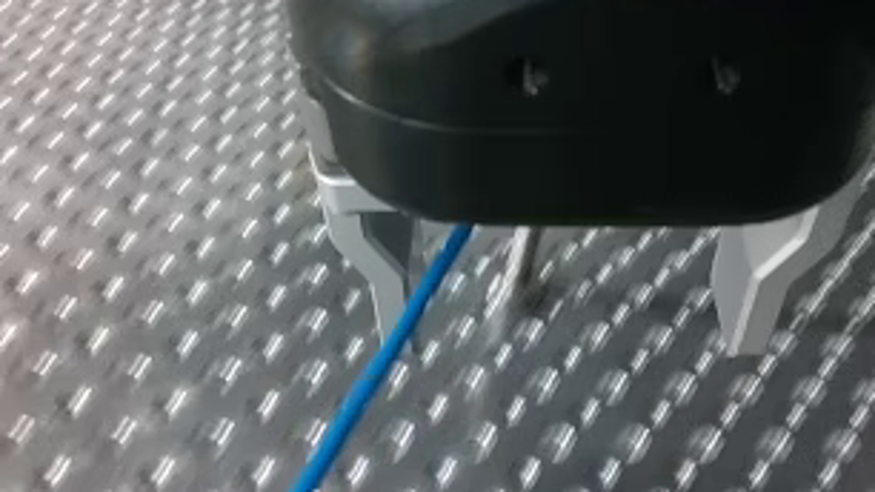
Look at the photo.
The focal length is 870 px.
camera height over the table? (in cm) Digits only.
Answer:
14.9
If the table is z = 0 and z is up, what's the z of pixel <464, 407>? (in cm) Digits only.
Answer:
0.0
